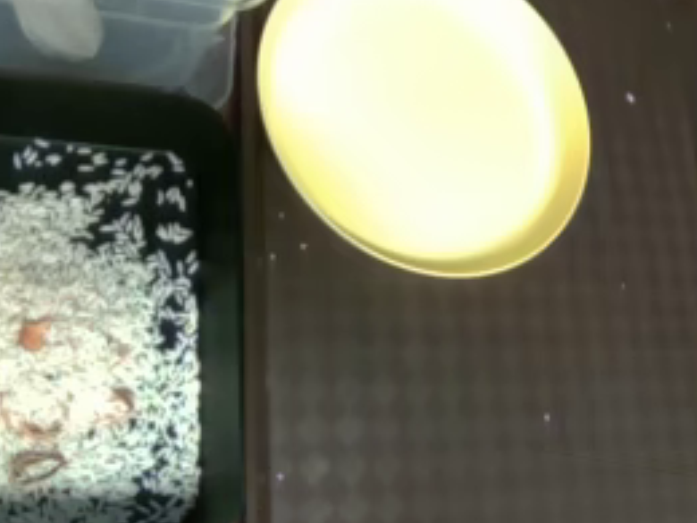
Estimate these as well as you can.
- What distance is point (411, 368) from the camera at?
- 416 millimeters
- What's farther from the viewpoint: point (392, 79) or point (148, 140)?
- point (392, 79)
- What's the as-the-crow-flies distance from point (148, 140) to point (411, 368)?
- 161 millimeters
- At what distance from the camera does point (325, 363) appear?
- 401 millimeters
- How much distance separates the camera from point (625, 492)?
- 442 millimeters
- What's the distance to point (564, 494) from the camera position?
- 428 millimeters
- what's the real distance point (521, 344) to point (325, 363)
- 106 millimeters
